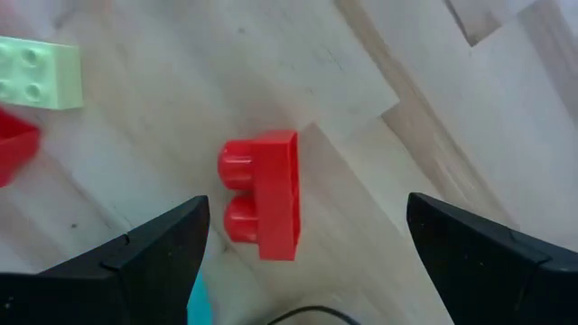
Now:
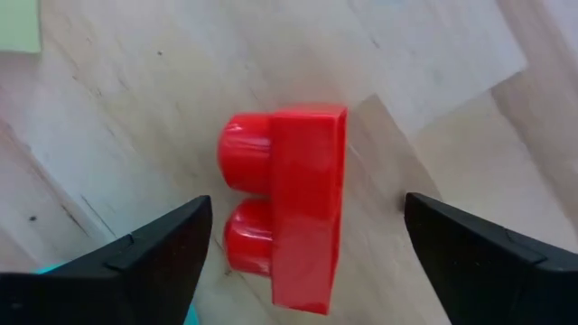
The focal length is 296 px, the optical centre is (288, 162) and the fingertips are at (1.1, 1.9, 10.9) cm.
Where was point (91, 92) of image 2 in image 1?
[122, 129]
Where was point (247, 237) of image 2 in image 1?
[239, 220]
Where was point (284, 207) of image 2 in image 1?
[262, 198]
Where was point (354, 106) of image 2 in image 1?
[301, 129]
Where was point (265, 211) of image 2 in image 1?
[252, 201]
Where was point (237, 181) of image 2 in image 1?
[231, 184]
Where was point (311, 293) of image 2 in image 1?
[283, 250]
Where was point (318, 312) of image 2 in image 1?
[288, 263]
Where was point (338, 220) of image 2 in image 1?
[297, 206]
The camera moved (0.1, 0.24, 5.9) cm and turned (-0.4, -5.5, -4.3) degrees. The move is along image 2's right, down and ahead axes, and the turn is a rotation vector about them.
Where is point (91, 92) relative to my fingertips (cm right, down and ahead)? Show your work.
Same point in image 1: (122, 129)
Lens distortion: small
Without the rotation = (122, 129) rotated by (0.4, 5.5, 4.3) degrees = (160, 118)
Shift in x = 160 - 91 = 69 px
Pixels from centre = 160 - 288 = -128 px
Depth = (focal length · move right - pixels from centre · move ahead) / shift = (296 · 0.1 - (-128) · 5.9) / 69 = (29.6 - (-755.2)) / 69 = 784.8 / 69 = 11.4 cm
Right of the camera = (x - centre x) · depth / focal length = (91 - 288) · 11.4 / 296 = -7.6 cm
Down from the camera = (y - centre y) · depth / focal length = (92 - 162) · 11.4 / 296 = -2.7 cm
From the fingertips = (right, down, depth) - fingertips = (-7.6, -2.7, 11.4) - (1.1, 1.9, 10.9) = (-8.7, -4.6, 0.5) cm
Between the fingers? no
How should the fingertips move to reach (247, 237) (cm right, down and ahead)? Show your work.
Same point in image 1: (239, 220)
Lens distortion: small
Without the rotation = (239, 220) rotated by (0.4, 5.5, 4.3) degrees = (264, 214)
Shift in y = 214 - 237 = -23 px
Pixels from centre = 214 - 162 = 52 px
Depth = (focal length · move down - pixels from centre · move ahead) / shift = (296 · 0.24 - 52 · 5.9) / (-23) = (71.04 - 306.8) / (-23) = -235.76 / (-23) = 10.3 cm
Right of the camera = (x - centre x) · depth / focal length = (247 - 288) · 10.3 / 296 = -1.4 cm
Down from the camera = (y - centre y) · depth / focal length = (237 - 162) · 10.3 / 296 = 2.6 cm
From the fingertips = (right, down, depth) - fingertips = (-1.4, 2.6, 10.3) - (1.1, 1.9, 10.9) = (-2.5, 0.7, -0.6) cm
Between the fingers? maybe
